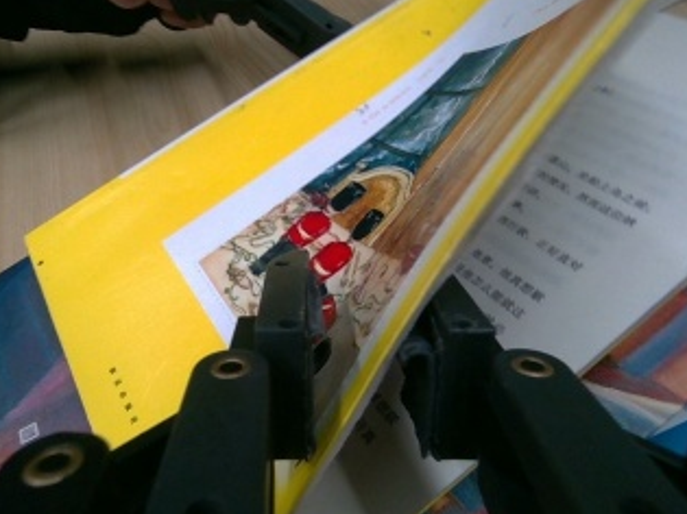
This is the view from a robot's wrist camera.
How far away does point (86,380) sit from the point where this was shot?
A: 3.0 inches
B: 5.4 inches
B
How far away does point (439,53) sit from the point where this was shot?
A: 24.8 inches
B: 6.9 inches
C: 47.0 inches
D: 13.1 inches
B
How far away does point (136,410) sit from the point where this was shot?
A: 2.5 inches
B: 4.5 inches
B
